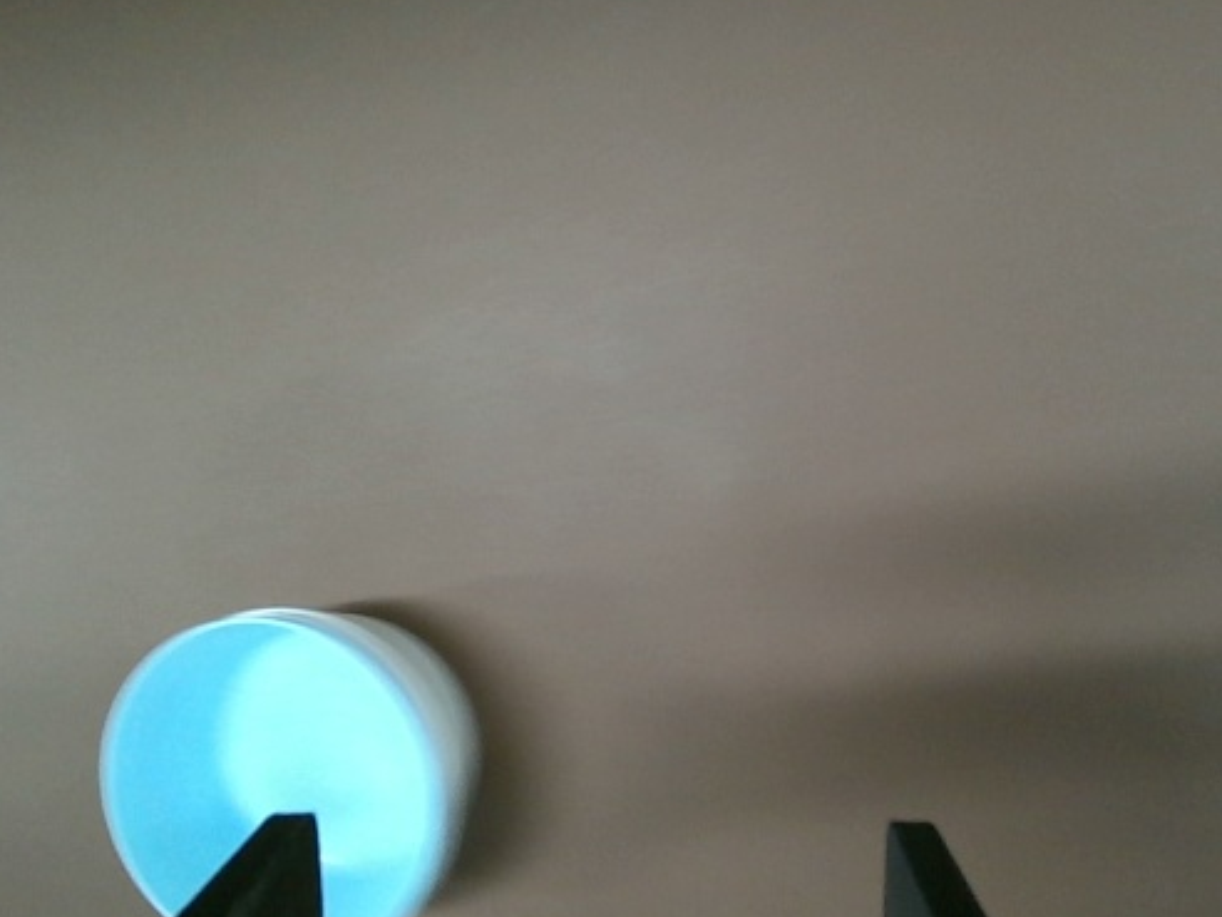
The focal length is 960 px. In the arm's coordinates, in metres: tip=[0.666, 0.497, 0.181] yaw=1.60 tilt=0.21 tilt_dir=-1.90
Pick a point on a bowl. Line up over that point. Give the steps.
Bowl: pixel (284, 779)
Going straight down, the gripper lands at: (740, 636)
Offset right in the image ≈ -0.170 m
Offset up in the image ≈ -0.055 m
Image right, in the arm's axes = (cos(yaw), sin(yaw)) = (cos(1.60), sin(1.60)) = (-0.029, 1.000)
Image up, in the arm's axes = (-sin(yaw), cos(yaw)) = (-1.000, -0.029)
Move = offset right × image right + offset up × image up = -0.170 × (-0.029, 1.000) + (-0.055) × (-1.000, -0.029) = (0.060, -0.168) m
Goal = tip + move = (0.666, 0.497) + (0.060, -0.168) = (0.726, 0.329) m
Length of the move = √(0.060² + (-0.168)²) = 0.178 m
Lined up before the move (within 0.02 m)? 0.178 ≥ 0.02, so no
